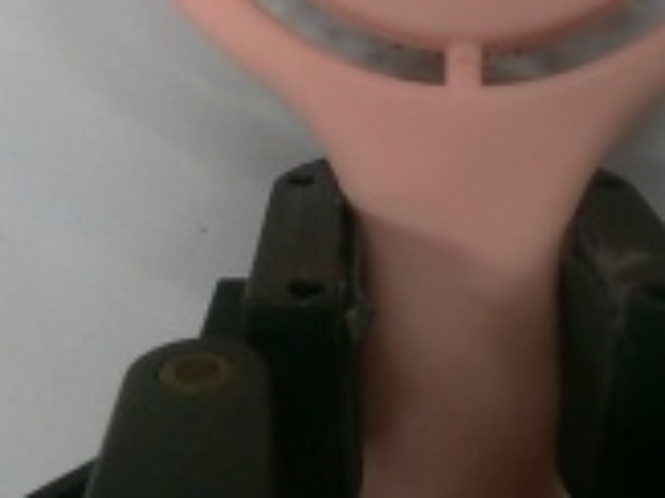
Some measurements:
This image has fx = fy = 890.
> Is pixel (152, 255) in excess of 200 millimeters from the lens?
no
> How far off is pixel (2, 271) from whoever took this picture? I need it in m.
0.114 meters
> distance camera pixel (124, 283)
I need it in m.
0.113 meters
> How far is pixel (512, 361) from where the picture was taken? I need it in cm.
7.4 centimeters
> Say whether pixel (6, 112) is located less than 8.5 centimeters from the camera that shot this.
no
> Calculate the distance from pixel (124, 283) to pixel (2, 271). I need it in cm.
1.6 centimeters
